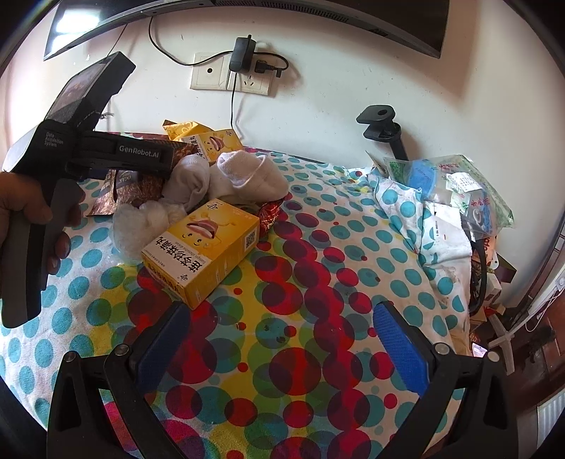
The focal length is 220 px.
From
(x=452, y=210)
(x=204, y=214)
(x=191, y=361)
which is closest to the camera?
(x=191, y=361)

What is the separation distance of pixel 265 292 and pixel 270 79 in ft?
1.284

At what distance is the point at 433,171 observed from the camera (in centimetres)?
32.2

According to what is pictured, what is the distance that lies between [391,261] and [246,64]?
0.397 metres

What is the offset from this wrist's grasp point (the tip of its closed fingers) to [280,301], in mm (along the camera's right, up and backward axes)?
(-2, -11, -34)

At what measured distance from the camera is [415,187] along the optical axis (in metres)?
0.325

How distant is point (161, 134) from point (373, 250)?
0.500 m

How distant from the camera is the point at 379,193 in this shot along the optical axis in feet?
0.990

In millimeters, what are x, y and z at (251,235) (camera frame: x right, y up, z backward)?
(-25, 3, -177)

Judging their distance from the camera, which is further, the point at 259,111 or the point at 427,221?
the point at 259,111

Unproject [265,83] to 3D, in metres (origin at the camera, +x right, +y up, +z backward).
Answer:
(-0.032, 0.305, -0.344)

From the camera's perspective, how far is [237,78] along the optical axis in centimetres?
33.8

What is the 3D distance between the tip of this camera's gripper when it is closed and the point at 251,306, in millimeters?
37

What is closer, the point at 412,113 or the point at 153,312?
the point at 153,312

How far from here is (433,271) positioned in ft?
0.816

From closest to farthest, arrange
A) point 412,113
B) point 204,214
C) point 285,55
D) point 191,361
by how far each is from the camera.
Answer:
point 191,361
point 204,214
point 285,55
point 412,113

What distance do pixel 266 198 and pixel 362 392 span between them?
0.194m

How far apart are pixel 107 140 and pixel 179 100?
0.372 metres

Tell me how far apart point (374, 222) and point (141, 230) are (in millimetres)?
279

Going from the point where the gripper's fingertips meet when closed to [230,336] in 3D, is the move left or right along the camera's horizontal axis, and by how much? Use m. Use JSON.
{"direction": "left", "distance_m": 0.035}

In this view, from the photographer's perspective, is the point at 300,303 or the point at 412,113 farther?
the point at 412,113

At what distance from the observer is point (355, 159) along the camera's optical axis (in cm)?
44.4

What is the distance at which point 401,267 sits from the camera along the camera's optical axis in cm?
22.5

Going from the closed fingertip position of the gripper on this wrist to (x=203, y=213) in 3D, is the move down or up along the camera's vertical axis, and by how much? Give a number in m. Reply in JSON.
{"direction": "up", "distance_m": 0.058}

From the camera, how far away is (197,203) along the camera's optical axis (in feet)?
0.697

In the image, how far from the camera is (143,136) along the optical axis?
358mm

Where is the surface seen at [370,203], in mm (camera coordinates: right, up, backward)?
(143, 59, -327)
